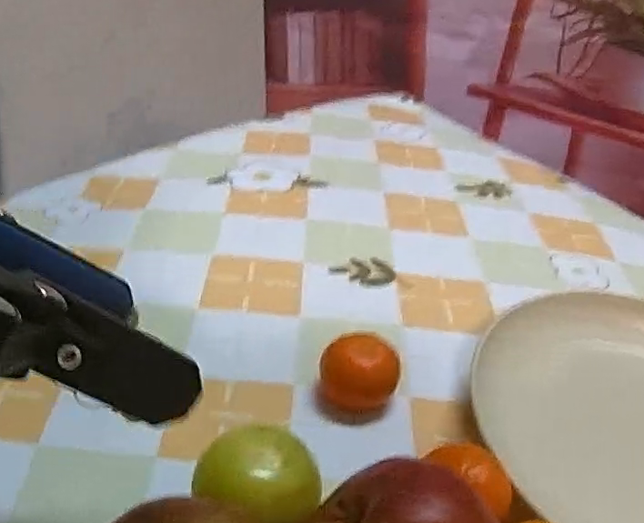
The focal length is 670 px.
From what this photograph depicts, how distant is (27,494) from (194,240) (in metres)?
0.21

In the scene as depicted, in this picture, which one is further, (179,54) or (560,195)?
(179,54)

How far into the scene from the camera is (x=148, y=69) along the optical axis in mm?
1228

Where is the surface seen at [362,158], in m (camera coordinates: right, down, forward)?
(0.034, -0.086, 0.561)

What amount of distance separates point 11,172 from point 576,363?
4.311 ft

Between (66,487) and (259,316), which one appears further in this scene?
(259,316)

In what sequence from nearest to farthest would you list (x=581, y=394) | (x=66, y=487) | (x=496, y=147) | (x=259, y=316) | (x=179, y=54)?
(x=66, y=487), (x=581, y=394), (x=259, y=316), (x=496, y=147), (x=179, y=54)

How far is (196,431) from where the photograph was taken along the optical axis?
0.944 ft

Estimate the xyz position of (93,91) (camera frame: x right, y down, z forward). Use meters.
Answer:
(-0.431, -0.349, 1.260)

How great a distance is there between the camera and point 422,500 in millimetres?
185

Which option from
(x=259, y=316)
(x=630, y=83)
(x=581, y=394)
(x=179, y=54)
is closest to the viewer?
(x=581, y=394)

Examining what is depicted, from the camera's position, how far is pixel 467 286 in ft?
1.32

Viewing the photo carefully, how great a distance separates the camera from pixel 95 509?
0.805 ft

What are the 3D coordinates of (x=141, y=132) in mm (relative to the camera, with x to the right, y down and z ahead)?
(-343, -262, 1293)

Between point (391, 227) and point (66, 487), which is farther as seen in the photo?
point (391, 227)

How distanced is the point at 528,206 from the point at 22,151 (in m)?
1.15

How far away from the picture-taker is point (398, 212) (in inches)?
18.88

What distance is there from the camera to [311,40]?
88.7 centimetres

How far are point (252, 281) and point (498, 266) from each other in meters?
0.16

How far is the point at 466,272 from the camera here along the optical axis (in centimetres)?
41.9

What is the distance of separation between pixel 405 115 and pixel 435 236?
0.842 feet

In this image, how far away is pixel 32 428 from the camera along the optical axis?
0.28 metres

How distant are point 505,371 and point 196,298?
17.1cm
